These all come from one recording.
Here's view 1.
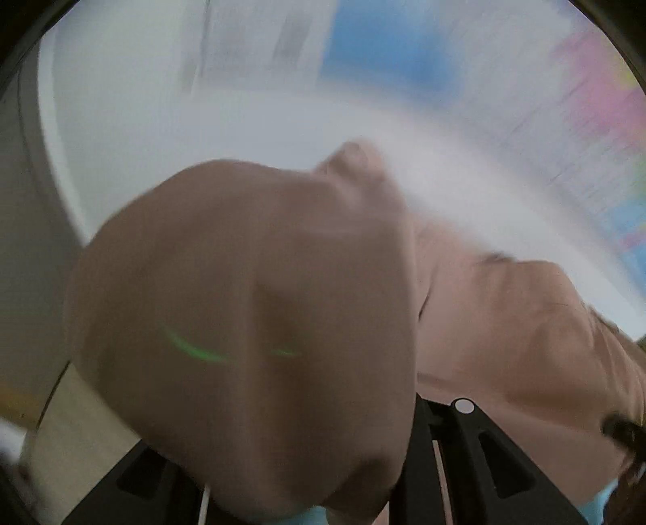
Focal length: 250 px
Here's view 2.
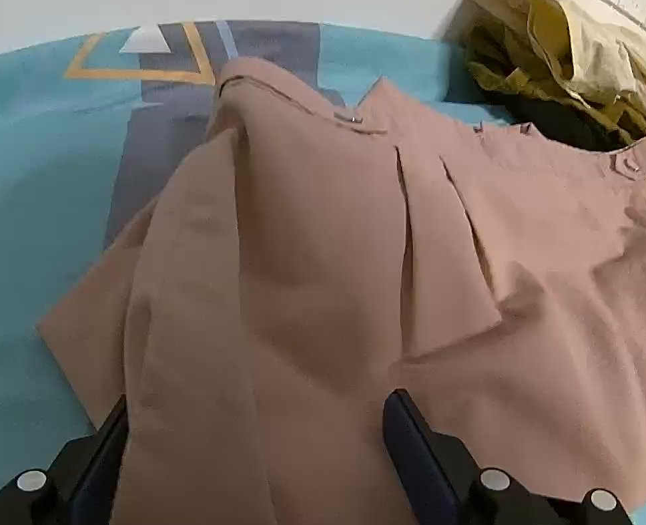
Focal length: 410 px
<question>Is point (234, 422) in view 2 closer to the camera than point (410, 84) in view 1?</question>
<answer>yes</answer>
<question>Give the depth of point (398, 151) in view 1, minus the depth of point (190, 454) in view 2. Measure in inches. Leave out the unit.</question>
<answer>3.3</answer>
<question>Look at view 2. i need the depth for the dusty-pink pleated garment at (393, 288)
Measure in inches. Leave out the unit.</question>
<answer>5.9</answer>
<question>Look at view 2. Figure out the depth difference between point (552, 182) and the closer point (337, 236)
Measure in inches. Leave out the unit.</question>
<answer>3.1</answer>
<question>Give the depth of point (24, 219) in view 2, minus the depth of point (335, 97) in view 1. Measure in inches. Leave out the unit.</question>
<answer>1.7</answer>
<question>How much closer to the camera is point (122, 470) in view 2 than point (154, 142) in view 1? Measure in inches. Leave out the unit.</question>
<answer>5.8</answer>
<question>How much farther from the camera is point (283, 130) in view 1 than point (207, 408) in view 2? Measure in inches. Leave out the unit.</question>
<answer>3.7</answer>
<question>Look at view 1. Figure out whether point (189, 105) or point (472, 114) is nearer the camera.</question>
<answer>point (472, 114)</answer>
